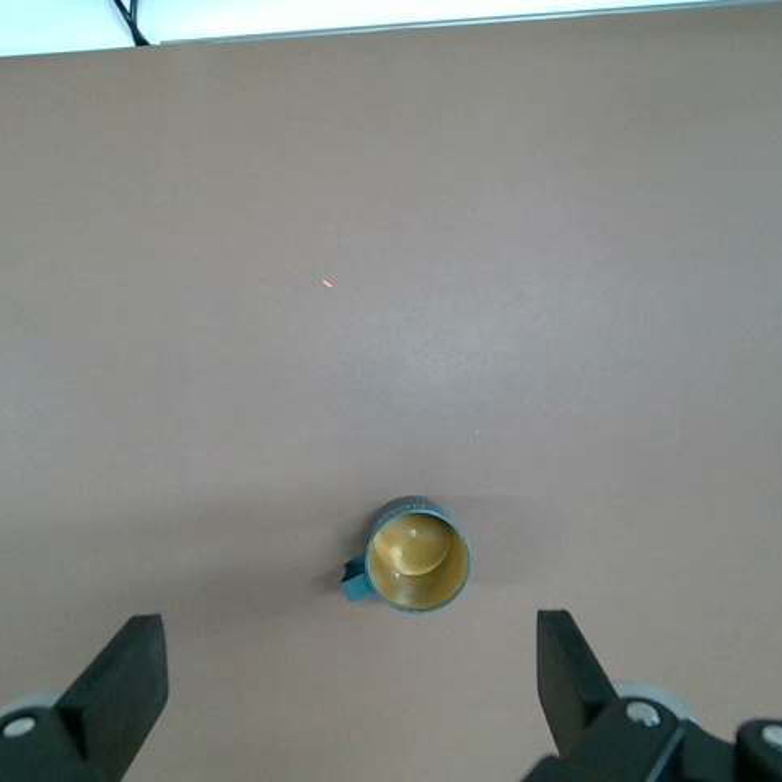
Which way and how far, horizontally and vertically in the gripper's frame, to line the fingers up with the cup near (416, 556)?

right by 3.5 cm, then down by 13.3 cm

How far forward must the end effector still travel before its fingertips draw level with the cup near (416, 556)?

39.2 cm

